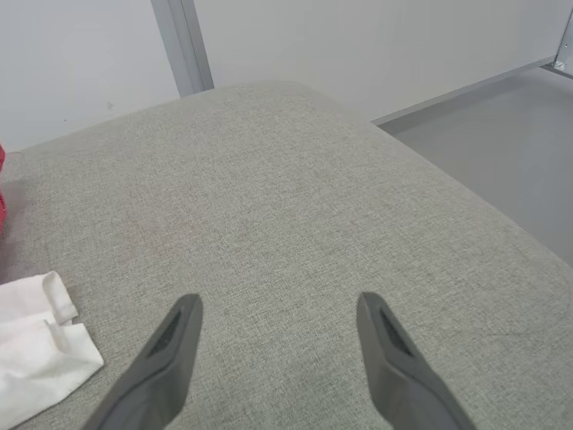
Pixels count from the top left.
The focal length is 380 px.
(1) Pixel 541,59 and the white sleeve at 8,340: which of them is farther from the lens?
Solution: pixel 541,59
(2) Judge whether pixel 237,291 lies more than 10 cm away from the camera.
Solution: yes
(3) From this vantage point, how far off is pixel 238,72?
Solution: 66.9 cm
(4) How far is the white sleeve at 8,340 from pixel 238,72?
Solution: 58.0 cm
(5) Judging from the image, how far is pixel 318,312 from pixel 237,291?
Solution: 4.8 cm
